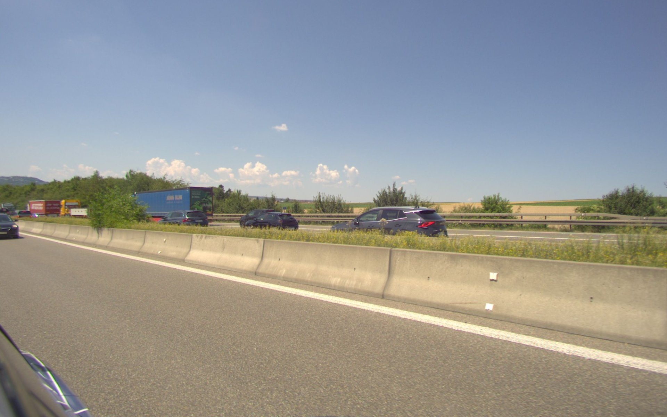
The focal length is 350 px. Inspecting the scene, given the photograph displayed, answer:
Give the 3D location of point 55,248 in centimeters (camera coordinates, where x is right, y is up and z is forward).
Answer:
(-1169, -173, 1487)

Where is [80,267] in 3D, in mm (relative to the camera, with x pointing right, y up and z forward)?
(-7000, -1637, 9776)

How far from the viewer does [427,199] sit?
1219 inches

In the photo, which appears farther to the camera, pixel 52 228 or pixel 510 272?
pixel 52 228

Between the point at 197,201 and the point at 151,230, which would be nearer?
the point at 151,230

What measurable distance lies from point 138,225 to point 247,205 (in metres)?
34.5

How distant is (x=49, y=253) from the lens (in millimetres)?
13051

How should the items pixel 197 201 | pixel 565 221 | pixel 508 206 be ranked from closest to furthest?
pixel 565 221 → pixel 508 206 → pixel 197 201

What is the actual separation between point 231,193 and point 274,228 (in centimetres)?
4201

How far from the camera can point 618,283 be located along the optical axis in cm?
395

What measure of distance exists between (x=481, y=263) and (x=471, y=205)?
26279mm

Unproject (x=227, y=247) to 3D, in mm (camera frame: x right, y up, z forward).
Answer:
(-2654, -1029, 9137)

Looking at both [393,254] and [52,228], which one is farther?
[52,228]

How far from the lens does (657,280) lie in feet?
12.3

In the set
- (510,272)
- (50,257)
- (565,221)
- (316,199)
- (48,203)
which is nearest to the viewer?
(510,272)

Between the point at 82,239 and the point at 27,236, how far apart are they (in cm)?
873

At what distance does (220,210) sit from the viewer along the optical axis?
2029 inches

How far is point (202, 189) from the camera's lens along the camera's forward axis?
116 feet

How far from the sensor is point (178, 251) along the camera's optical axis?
10.8 metres

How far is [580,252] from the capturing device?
6213 millimetres

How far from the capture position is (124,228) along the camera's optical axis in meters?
14.9

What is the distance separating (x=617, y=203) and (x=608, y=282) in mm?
23513

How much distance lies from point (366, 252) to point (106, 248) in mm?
13016
